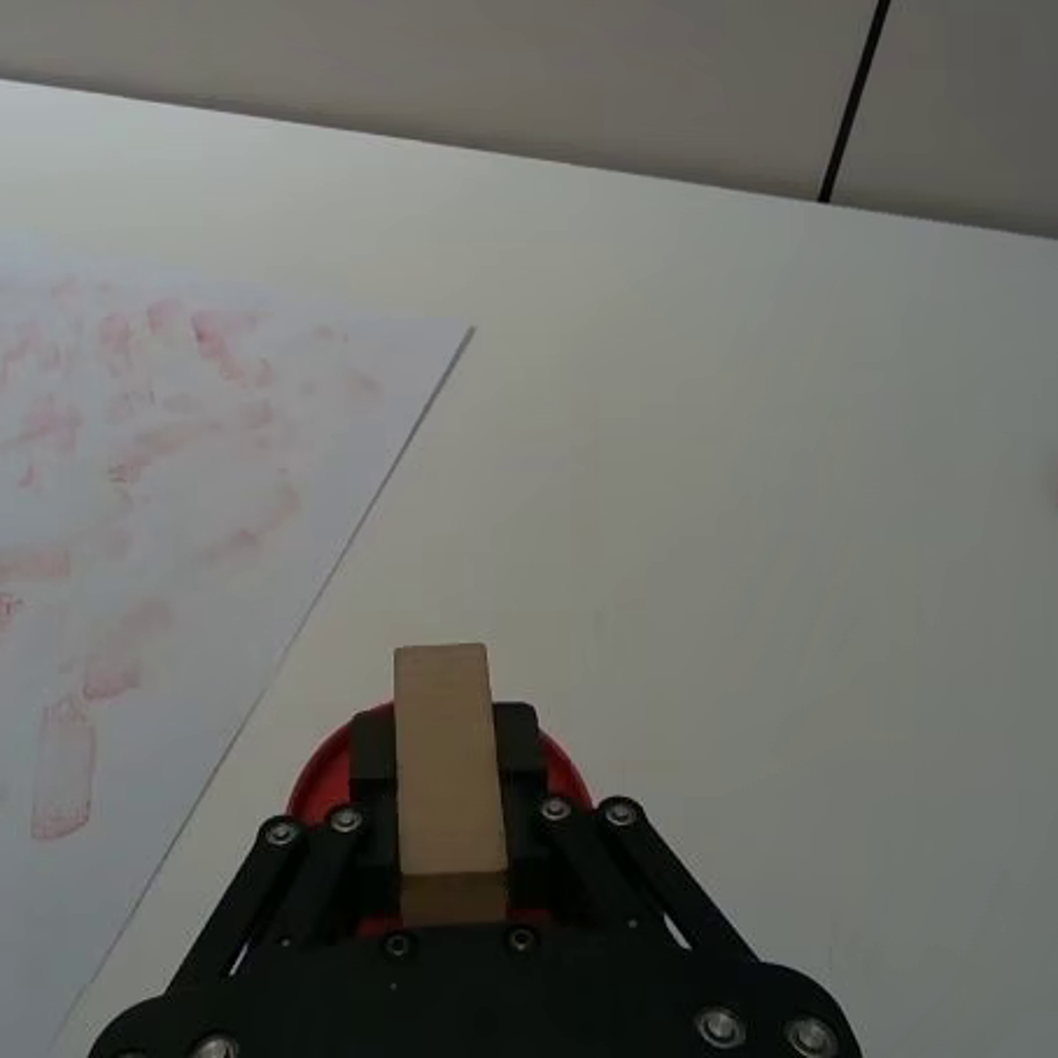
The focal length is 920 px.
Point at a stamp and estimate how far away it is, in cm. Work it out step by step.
Pixel: (448, 828)
Opposite edges: (397, 786), (500, 783)
Size in the image = √((500 - 397)² + (786 - 783)²) = 103 px
Physical size ≈ 1.7 cm
Distance from the camera = focal length · physical size / size in the image = 920 · 1.7 / 103 = 15.2 cm
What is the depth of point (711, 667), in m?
0.231
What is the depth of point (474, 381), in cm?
31.0
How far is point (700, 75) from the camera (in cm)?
37.6
